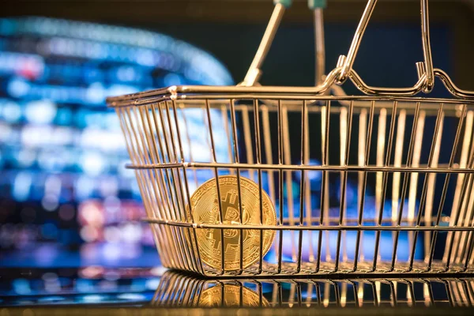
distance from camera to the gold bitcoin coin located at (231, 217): 0.397 m
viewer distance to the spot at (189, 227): 0.367 m
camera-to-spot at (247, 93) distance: 0.347 m
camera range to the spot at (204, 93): 0.349 m
